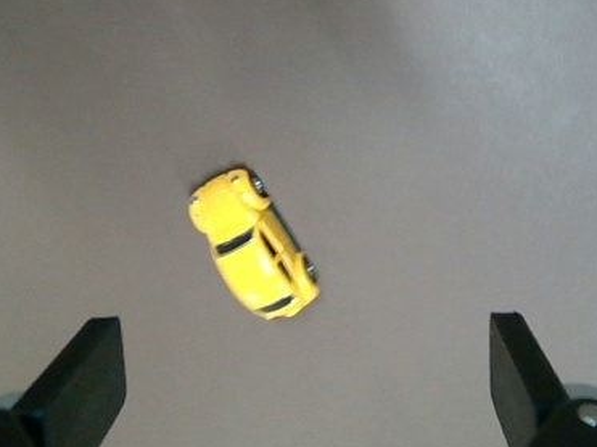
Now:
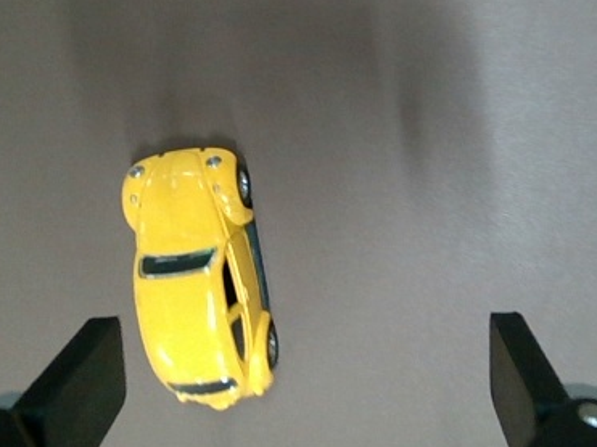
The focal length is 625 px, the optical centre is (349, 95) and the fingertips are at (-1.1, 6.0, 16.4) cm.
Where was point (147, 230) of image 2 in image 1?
[212, 231]
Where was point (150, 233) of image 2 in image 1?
[214, 232]
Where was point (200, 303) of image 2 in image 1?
[255, 260]
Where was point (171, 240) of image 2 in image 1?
[227, 231]
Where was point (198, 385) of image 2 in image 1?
[271, 305]
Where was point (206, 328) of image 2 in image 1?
[264, 273]
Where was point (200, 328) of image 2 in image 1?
[261, 274]
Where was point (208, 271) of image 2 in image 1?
[254, 240]
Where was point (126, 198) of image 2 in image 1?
[193, 217]
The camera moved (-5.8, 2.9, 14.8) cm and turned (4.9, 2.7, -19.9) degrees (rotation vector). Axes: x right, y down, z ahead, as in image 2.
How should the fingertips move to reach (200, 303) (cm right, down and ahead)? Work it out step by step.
Same point in image 1: (255, 260)
Lens distortion: small
Corrected for the turn = (255, 260) rotated by (-4.9, -2.7, 19.9) degrees = (161, 271)
Disparity in x = 161 - 200 = -39 px
Pixels from centre = 161 - 349 = -188 px
Depth = (focal length × move right - pixels from centre × move ahead) / disparity = (625 × (-5.8) - (-188) × 14.8) / (-39) = (-3625 - (-2782.4)) / (-39) = -842.6 / (-39) = 21.6 cm
Right of the camera = (x - centre x) × depth / focal length = (200 - 349) × 21.6 / 625 = -5.1 cm
Down from the camera = (y - centre y) × depth / focal length = (303 - 95) × 21.6 / 625 = 7.2 cm
Offset = (right, down, depth) - fingertips = (-5.1, 7.2, 21.6) - (-1.1, 6.0, 16.4) = (-4.0, 1.2, 5.2) cm
Between the fingers? no
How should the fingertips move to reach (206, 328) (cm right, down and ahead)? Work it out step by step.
Same point in image 1: (264, 273)
Lens distortion: small
Corrected for the turn = (264, 273) rotated by (-4.9, -2.7, 19.9) degrees = (165, 287)
Disparity in x = 165 - 206 = -41 px
Pixels from centre = 165 - 349 = -184 px
Depth = (focal length × move right - pixels from centre × move ahead) / disparity = (625 × (-5.8) - (-184) × 14.8) / (-41) = (-3625 - (-2723.2)) / (-41) = -901.8 / (-41) = 22.0 cm
Right of the camera = (x - centre x) × depth / focal length = (206 - 349) × 22.0 / 625 = -5.0 cm
Down from the camera = (y - centre y) × depth / focal length = (328 - 95) × 22.0 / 625 = 8.2 cm
Offset = (right, down, depth) - fingertips = (-5.0, 8.2, 22.0) - (-1.1, 6.0, 16.4) = (-3.9, 2.2, 5.6) cm
Between the fingers? no
